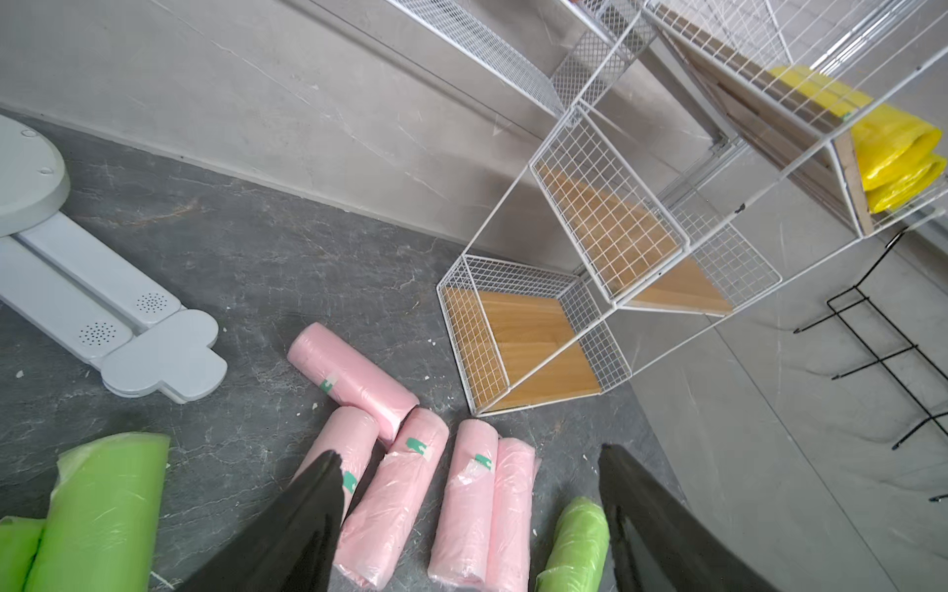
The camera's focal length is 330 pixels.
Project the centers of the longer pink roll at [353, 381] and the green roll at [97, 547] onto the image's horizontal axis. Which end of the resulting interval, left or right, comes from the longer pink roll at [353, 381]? right
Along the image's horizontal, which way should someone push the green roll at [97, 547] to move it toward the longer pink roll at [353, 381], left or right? right
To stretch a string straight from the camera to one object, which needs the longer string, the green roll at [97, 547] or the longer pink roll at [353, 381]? the longer pink roll
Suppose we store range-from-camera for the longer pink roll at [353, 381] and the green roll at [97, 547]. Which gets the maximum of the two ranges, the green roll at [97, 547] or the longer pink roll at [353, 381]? the longer pink roll
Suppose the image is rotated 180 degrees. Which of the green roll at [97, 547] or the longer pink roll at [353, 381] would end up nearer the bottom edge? the longer pink roll
